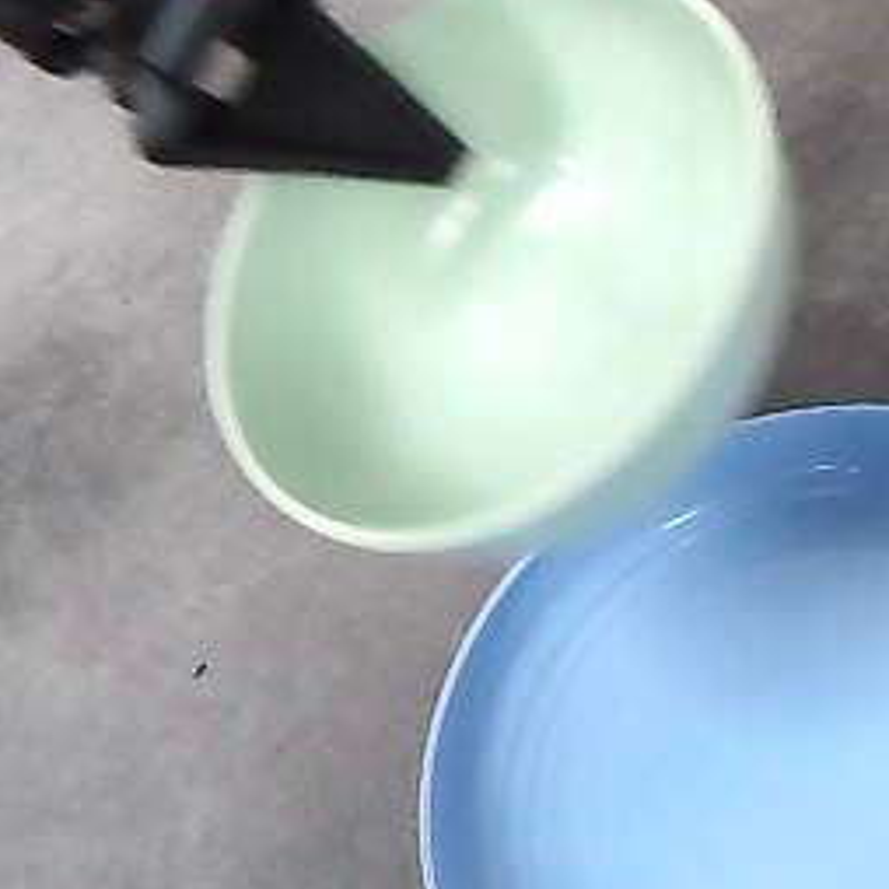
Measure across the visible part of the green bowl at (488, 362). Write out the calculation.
Real size ≈ 14.3 cm
Edge pixels: (294, 517), (734, 33)
Size in pixels = √((734 − 294)² + (517 − 33)²) = 654 px
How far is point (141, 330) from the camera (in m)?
0.582
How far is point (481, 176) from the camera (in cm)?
40.0
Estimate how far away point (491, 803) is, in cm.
39.8
